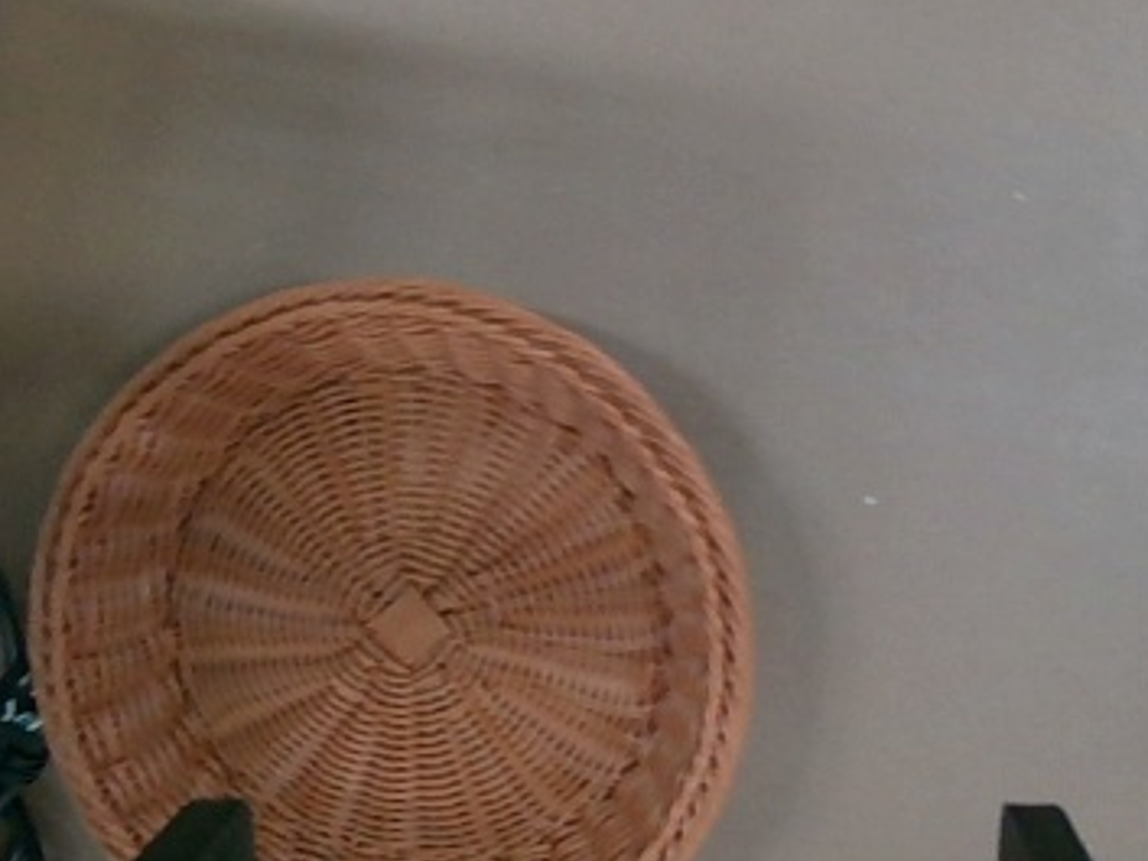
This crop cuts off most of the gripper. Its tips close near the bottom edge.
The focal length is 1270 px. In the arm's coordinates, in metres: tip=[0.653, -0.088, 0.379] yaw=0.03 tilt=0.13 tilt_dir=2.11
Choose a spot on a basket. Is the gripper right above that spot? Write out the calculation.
Basket: pixel (391, 573)
Spot straight below the gripper: (757, 498)
Gap right in the image ≈ -0.155 m
Gap up in the image ≈ -0.029 m
Image right, in the arm's axes = (cos(yaw), sin(yaw)) = (cos(0.03), sin(0.03)) = (1.000, 0.030)
Image up, in the arm's axes = (-sin(yaw), cos(yaw)) = (-0.030, 1.000)
Move = gap right × image right + gap up × image up = -0.155 × (1.000, 0.030) + (-0.029) × (-0.030, 1.000) = (-0.154, -0.034) m
New position = tip + move = (0.653, -0.088) + (-0.154, -0.034) = (0.499, -0.122) m
Distance to move = √((-0.154)² + (-0.034)²) = 0.158 m
Lined up (within 0.02 m)? 0.158 ≥ 0.02, so no
